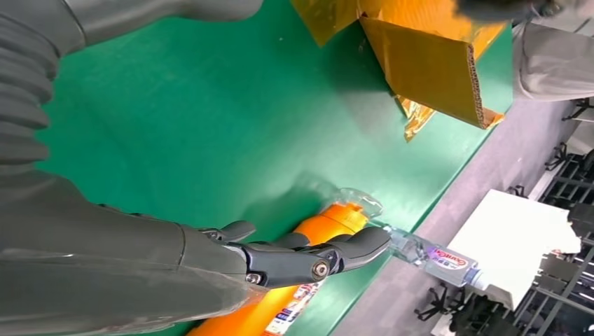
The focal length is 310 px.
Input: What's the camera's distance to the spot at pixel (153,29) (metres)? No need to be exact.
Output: 0.24 m
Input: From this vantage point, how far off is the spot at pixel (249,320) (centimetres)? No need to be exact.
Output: 33 cm
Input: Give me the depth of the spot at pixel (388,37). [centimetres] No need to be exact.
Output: 35 cm
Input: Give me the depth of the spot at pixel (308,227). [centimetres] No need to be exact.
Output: 40 cm
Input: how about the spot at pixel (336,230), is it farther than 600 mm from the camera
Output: Nope
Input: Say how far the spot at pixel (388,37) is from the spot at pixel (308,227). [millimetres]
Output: 245 mm
